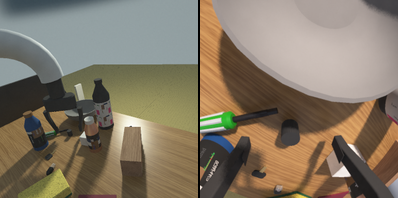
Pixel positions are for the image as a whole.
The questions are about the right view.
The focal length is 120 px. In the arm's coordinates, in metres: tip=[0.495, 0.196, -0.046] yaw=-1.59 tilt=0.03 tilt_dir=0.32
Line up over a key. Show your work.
Key: at (259, 173)
Where the gripper would land: (292, 141)
Error right in the picture: about -0.050 m
Error up in the picture: about -0.098 m
Picture right, in the arm's axes = (cos(yaw), sin(yaw)) = (cos(-1.59), sin(-1.59)) = (-0.019, -1.000)
Picture up, in the arm's axes = (-sin(yaw), cos(yaw)) = (1.000, -0.019)
Move = error right * picture right + error up * picture up = -0.050 * (-0.019, -1.000) + (-0.098) * (1.000, -0.019) = (-0.097, 0.052) m
Target = tip + move = (0.495, 0.196) + (-0.097, 0.052) = (0.398, 0.248) m
Length of the move = sqrt((-0.097)^2 + 0.052^2) = 0.110 m
Lined up before the move (within 0.02 m)? 0.110 >= 0.02, so no
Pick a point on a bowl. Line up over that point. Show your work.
Bowl: at (326, 33)
Where the gripper would land: (292, 141)
Error right in the picture: about 0.028 m
Error up in the picture: about 0.105 m
Picture right, in the arm's axes = (cos(yaw), sin(yaw)) = (cos(-1.59), sin(-1.59)) = (-0.019, -1.000)
Picture up, in the arm's axes = (-sin(yaw), cos(yaw)) = (1.000, -0.019)
Move = error right * picture right + error up * picture up = 0.028 * (-0.019, -1.000) + 0.105 * (1.000, -0.019) = (0.104, -0.030) m
Target = tip + move = (0.495, 0.196) + (0.104, -0.030) = (0.599, 0.166) m
Length of the move = sqrt(0.104^2 + (-0.030)^2) = 0.108 m
Lined up before the move (within 0.02 m)? 0.108 >= 0.02, so no
